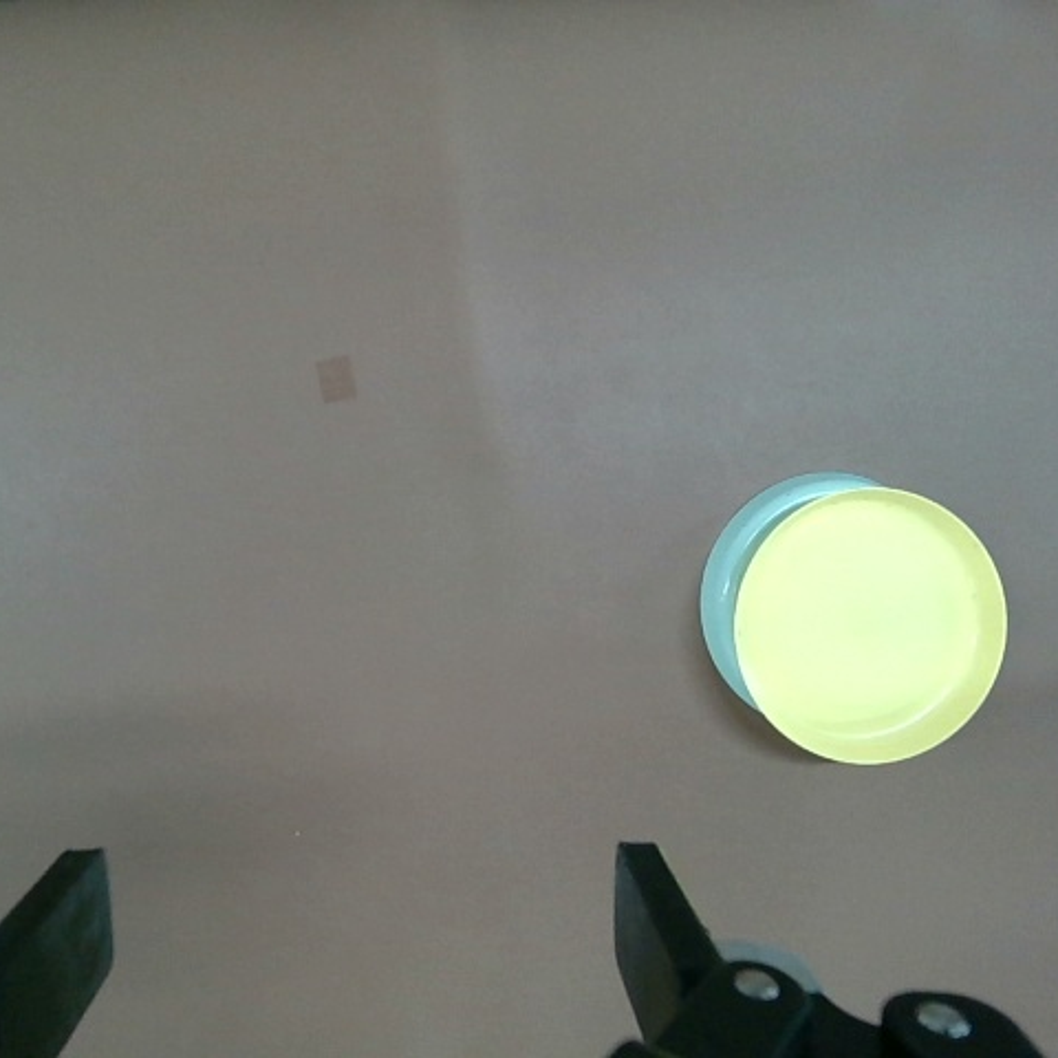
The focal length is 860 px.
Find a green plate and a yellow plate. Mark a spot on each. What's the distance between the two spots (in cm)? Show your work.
Green plate: pixel (750, 591), depth ≈ 55.4 cm
Yellow plate: pixel (873, 629), depth ≈ 56.5 cm
Difference across the image ≈ 9.1 cm
Depth difference = 56.5 - 55.4 = 1.1 cm
Total distance = sqrt(difference across the image^2 + depth difference^2) = sqrt(9.1^2 + 1.1^2) = 9.2 cm
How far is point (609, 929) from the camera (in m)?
0.600
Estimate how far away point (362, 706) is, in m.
0.597
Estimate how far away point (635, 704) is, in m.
0.599
